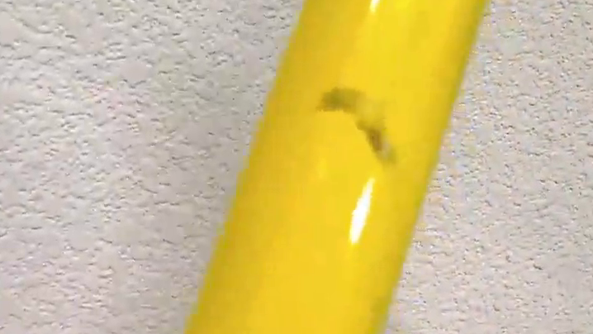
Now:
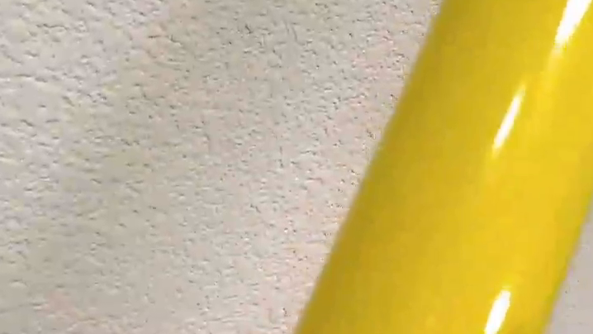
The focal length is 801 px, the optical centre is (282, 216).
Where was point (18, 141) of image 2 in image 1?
[161, 256]
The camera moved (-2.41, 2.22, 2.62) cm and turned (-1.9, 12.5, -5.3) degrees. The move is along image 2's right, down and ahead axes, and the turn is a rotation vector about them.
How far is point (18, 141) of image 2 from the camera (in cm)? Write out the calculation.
In image 1: (161, 256)
Lens distortion: small
Corrected for the turn = (161, 256) rotated by (1.9, -12.5, 5.3) degrees = (-29, 210)
Shift in y = 210 − 141 = 69 px
Pixels from centre = 210 − 216 = -6 px
Depth = (focal length × move down − pixels from centre × move ahead) / shift = (801 × 2.22 − (-6) × 2.62) / 69 = (1778.22 − (-15.72)) / 69 = 1793.94 / 69 = 26.0 cm
